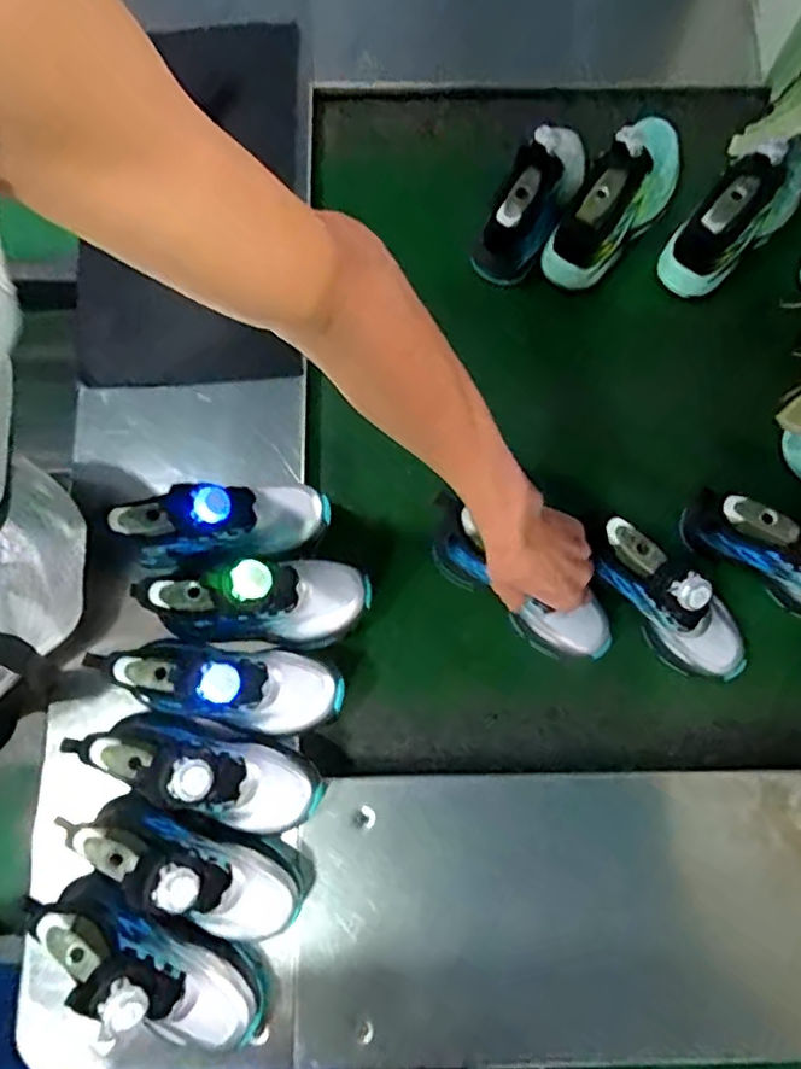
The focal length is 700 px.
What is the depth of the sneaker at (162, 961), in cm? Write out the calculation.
Edge pixels: (30, 915), (260, 1031)
Real size parallel to the image plane ≈ 20.5 cm
Size in pixels = √((260 - 30)² + (1031 - 915)²) = 258 px
Distance = focal length × real size / size in pixels = 700 × 20.5 / 258 = 55.6 cm
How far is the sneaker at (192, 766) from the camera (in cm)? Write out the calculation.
Edge pixels: (65, 739), (309, 817)
Real size parallel to the image plane ≈ 21.9 cm
Size in pixels = √((309 - 65)² + (817 - 739)²) = 256 px
Distance = focal length × real size / size in pixels = 700 × 21.9 / 256 = 59.9 cm
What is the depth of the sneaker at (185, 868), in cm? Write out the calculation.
Edge pixels: (56, 823), (305, 900)
Real size parallel to the image plane ≈ 21.3 cm
Size in pixels = √((305 - 56)² + (900 - 823)²) = 261 px
Distance = focal length × real size / size in pixels = 700 × 21.3 / 261 = 57.1 cm
